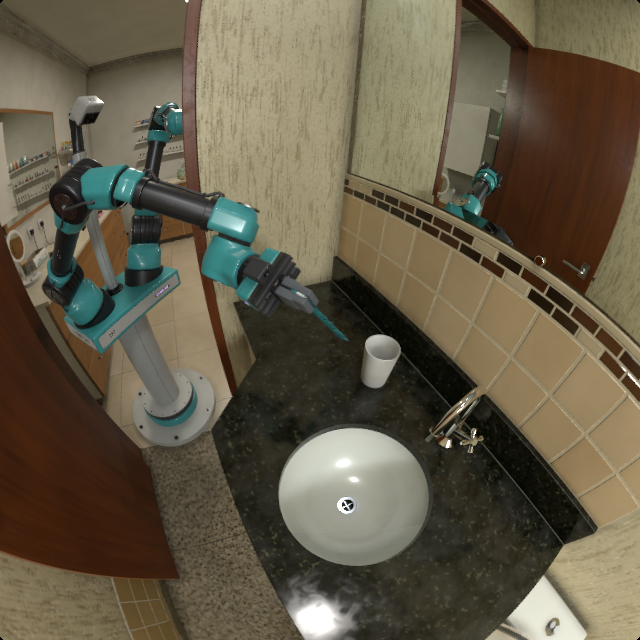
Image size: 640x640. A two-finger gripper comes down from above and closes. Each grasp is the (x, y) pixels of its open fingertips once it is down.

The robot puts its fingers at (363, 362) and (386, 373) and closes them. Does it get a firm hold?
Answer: No

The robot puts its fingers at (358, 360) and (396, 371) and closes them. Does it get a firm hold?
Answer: Yes

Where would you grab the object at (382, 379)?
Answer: [[356, 361], [398, 372]]

